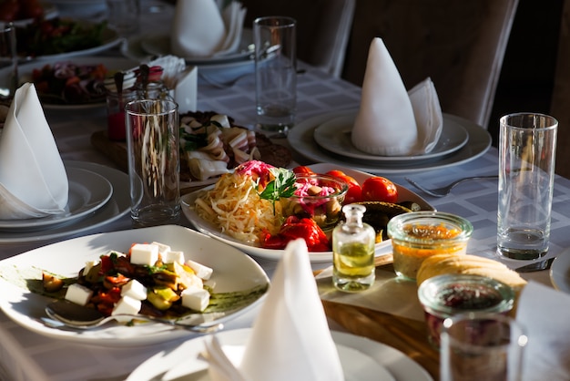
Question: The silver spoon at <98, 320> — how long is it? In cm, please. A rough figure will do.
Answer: 17

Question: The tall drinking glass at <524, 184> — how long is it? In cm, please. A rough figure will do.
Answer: 16

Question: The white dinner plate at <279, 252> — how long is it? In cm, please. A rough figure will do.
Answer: 27

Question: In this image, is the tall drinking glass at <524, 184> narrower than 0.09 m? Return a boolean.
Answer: True

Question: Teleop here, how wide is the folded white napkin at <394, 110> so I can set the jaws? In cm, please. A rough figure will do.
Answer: 12

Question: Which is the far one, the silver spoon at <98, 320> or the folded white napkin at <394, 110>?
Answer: folded white napkin

